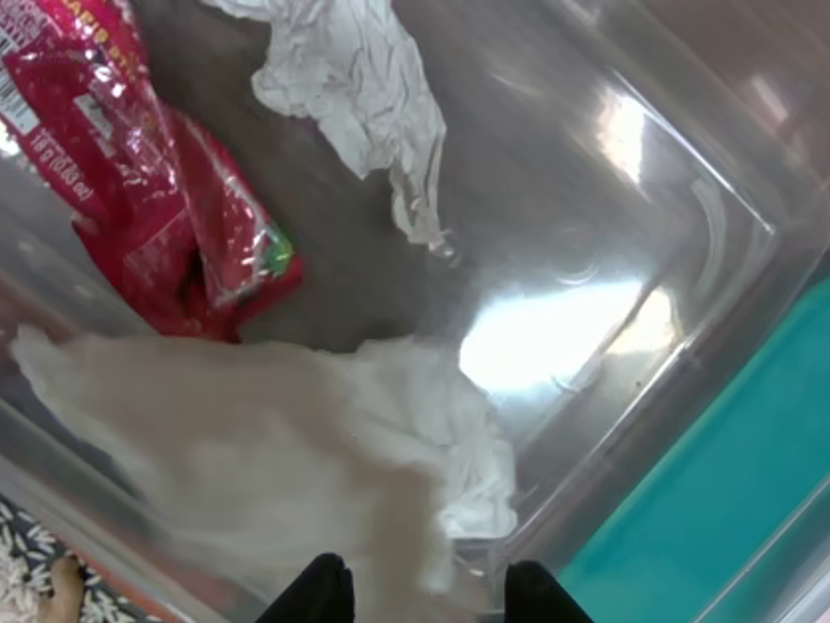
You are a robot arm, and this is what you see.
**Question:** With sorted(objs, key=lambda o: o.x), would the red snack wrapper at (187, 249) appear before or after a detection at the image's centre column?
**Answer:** before

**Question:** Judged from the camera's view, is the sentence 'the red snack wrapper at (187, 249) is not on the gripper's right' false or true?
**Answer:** true

